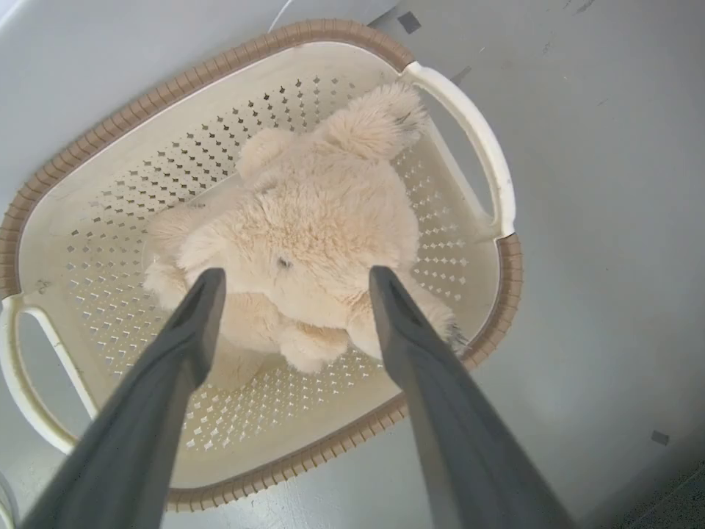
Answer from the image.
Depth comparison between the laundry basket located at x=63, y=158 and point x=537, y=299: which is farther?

point x=537, y=299

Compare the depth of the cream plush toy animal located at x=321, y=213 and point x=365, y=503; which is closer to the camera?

cream plush toy animal located at x=321, y=213

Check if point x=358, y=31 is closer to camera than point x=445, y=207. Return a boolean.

true

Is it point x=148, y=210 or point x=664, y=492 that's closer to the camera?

point x=148, y=210

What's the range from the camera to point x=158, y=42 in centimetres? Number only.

17.8

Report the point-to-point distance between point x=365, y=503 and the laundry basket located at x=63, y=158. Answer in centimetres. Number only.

41.0

